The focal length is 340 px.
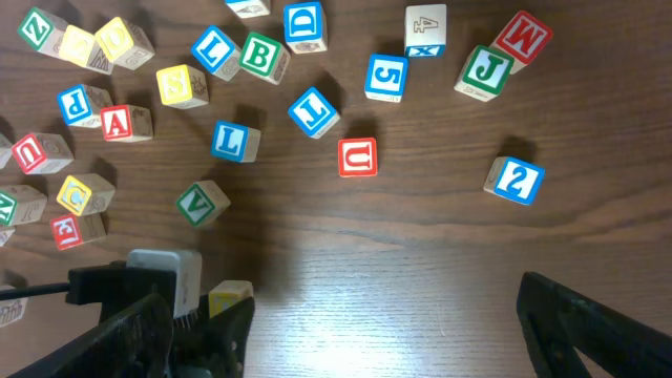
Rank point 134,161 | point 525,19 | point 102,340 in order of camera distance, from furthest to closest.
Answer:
point 134,161
point 525,19
point 102,340

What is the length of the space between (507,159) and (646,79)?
0.130 metres

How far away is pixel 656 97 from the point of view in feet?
0.866

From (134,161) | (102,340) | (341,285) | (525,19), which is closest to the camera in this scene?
(102,340)

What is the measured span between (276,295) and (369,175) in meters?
0.150

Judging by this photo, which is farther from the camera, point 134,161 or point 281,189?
point 134,161

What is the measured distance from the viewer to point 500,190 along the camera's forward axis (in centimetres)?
25.8

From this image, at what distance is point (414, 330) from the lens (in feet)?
1.011

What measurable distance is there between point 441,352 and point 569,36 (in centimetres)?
28.8

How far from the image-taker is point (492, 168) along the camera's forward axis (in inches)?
10.99

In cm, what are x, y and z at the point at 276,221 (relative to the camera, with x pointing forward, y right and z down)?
(32.0, -5.2, 3.2)

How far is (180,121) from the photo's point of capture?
0.328 m

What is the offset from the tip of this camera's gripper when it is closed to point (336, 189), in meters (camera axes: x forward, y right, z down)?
(0.214, 0.004, -0.033)

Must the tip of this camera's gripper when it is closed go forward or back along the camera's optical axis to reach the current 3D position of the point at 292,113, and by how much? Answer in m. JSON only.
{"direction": "forward", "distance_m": 0.185}

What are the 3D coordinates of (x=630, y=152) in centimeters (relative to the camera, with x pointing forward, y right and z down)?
(27.0, 23.8, -2.8)

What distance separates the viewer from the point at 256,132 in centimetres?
30.4

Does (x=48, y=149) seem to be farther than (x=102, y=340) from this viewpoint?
Yes

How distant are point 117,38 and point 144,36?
0.028 meters

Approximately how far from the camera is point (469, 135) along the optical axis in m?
0.288

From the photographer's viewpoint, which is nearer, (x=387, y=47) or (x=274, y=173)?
(x=387, y=47)

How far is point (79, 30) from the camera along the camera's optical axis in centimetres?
30.3

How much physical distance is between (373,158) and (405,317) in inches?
5.92

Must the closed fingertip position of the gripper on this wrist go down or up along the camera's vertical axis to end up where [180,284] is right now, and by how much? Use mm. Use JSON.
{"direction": "down", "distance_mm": 24}

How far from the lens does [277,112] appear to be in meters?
0.312

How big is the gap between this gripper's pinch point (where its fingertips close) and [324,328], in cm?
24.7

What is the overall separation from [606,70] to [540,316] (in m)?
0.278

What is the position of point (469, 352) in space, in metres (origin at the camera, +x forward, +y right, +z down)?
(0.302, 0.123, 0.147)
